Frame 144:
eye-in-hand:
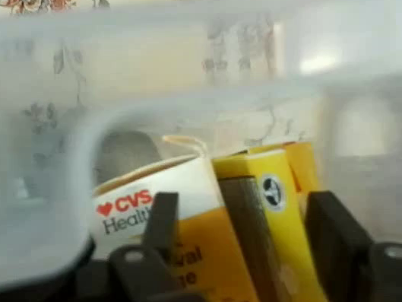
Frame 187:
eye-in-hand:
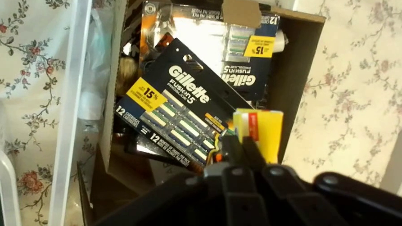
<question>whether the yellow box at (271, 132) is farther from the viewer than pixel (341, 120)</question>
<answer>No</answer>
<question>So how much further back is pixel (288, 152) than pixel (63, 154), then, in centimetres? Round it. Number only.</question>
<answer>43</answer>
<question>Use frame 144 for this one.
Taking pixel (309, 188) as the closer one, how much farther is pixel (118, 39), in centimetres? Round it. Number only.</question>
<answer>12</answer>
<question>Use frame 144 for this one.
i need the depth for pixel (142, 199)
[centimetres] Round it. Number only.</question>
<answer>17</answer>
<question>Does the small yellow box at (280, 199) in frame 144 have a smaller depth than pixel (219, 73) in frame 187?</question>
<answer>Yes</answer>
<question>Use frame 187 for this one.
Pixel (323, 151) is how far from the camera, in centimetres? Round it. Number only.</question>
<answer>69</answer>
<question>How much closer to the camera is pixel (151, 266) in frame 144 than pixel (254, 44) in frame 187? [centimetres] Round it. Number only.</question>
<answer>37</answer>
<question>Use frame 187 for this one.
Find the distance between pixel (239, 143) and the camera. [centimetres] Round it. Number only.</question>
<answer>16</answer>
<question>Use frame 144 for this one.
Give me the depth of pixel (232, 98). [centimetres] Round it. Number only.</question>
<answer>32</answer>
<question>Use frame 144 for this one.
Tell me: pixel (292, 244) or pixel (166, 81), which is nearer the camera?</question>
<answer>pixel (292, 244)</answer>
